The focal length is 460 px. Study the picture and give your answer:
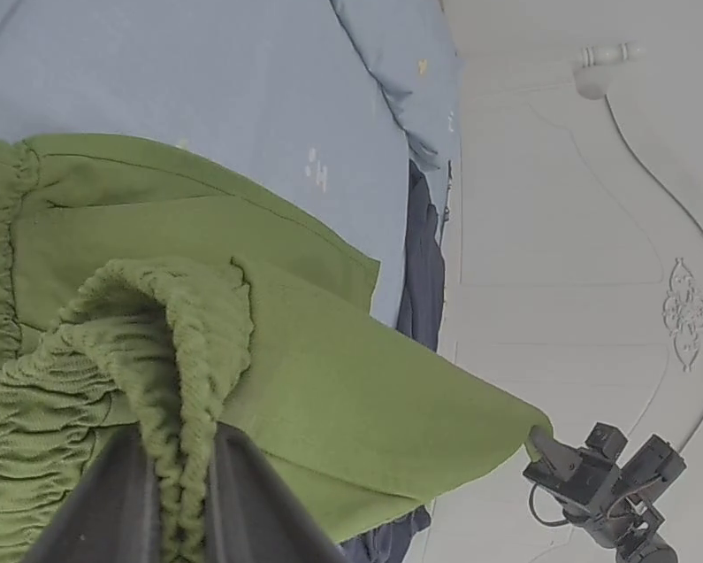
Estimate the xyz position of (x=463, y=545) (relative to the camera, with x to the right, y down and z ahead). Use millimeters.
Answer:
(266, 556, 975)

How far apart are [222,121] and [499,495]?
984 mm

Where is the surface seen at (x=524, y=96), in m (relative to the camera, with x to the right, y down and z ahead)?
(0.503, -0.479, 1.237)

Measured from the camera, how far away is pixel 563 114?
3.886 ft

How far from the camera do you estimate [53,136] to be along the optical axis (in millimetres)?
145

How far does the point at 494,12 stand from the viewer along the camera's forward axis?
142.6 centimetres

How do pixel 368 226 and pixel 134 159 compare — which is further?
pixel 368 226

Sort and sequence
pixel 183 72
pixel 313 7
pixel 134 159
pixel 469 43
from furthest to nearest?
pixel 469 43 > pixel 313 7 > pixel 183 72 > pixel 134 159

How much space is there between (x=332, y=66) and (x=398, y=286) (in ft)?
1.189

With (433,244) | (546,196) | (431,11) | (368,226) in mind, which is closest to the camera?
(368,226)

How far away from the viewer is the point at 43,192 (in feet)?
0.448

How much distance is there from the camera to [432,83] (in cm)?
74.0

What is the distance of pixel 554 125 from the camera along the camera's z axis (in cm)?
118.7

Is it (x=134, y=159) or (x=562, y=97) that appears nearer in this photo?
(x=134, y=159)

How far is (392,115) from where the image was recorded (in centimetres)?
72.1

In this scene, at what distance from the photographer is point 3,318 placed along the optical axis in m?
0.118

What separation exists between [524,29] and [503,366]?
1.001m

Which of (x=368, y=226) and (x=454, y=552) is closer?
(x=368, y=226)

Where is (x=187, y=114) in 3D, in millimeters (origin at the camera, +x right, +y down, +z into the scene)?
(-93, -98, 246)

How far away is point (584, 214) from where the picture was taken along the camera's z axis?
1.103 meters

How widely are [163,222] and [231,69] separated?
0.155 metres

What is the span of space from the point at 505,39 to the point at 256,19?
1.295 metres

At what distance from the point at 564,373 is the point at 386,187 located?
25.07 inches
